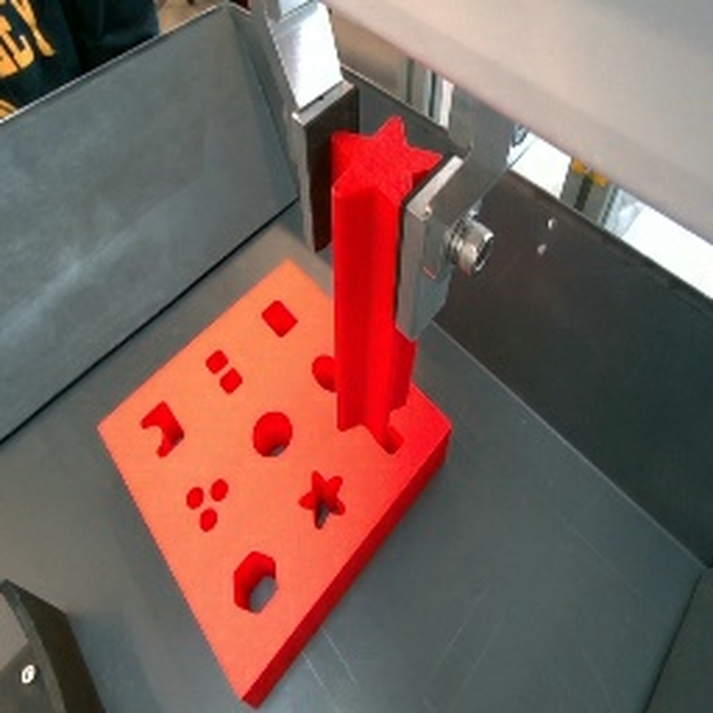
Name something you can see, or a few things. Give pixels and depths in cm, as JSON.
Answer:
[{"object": "red block", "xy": [240, 488], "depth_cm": 36.0}]

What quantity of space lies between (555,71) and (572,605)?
378 millimetres

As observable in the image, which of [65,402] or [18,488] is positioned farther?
[65,402]

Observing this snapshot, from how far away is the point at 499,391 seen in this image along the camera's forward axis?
0.450 m

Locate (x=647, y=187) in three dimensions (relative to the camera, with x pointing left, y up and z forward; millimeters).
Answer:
(-43, 18, 62)

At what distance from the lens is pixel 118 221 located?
1.615 ft

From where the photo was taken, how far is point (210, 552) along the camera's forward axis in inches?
13.27

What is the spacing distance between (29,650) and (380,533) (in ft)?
0.977

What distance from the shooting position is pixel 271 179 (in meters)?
0.586

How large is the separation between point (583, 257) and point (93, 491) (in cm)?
46.3

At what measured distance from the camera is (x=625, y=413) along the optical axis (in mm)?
362

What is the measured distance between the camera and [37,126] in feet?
1.472

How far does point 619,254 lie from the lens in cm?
30.9

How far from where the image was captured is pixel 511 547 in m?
0.378

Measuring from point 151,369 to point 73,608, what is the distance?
190 millimetres

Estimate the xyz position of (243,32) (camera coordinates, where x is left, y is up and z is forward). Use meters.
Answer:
(0.134, 0.311, 0.551)

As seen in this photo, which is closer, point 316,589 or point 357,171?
point 357,171

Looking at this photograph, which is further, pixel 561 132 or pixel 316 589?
pixel 316 589
